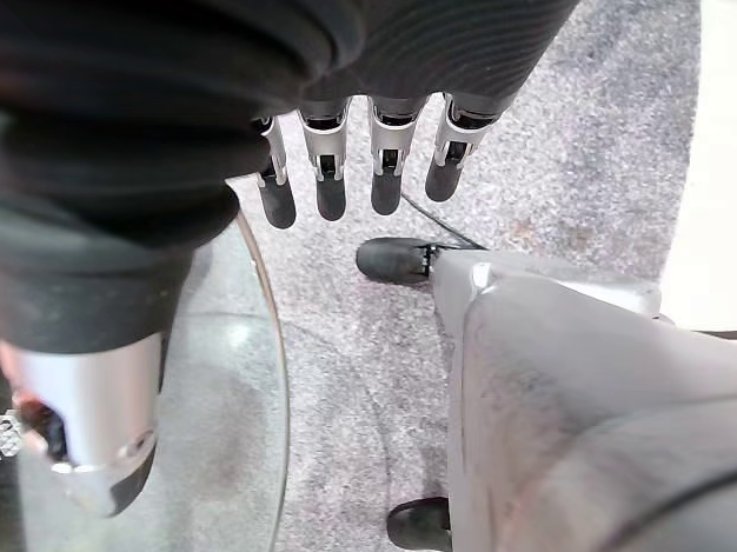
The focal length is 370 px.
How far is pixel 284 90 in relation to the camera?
0.061m

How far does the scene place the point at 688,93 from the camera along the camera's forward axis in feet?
1.930

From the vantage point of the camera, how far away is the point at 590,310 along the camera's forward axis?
0.543 feet

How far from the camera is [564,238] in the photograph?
0.592m

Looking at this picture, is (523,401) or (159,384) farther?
(523,401)

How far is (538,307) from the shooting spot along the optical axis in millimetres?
183

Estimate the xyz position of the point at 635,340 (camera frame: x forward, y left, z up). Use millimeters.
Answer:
(130, -89, -22)

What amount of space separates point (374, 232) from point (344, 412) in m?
0.295

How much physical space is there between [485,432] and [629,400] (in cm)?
5.2

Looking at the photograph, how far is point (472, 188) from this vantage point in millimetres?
595

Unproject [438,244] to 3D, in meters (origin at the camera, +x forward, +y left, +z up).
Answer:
(0.554, -0.101, 0.046)

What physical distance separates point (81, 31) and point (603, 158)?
0.689m

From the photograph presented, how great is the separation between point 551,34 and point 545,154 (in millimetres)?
576

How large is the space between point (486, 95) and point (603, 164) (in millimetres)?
602

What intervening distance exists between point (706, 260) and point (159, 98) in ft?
2.513

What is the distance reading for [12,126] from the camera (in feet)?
0.125

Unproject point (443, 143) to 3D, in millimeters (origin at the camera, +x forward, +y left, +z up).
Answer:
(143, -27, 49)

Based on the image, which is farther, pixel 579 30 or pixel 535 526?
pixel 579 30

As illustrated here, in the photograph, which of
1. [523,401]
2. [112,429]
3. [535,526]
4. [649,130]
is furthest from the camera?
[649,130]

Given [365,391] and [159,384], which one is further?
[365,391]

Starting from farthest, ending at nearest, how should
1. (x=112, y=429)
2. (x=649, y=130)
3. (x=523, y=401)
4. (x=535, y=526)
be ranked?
1. (x=649, y=130)
2. (x=523, y=401)
3. (x=535, y=526)
4. (x=112, y=429)

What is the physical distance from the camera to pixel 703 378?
0.102 m

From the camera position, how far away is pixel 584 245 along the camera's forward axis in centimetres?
59.2
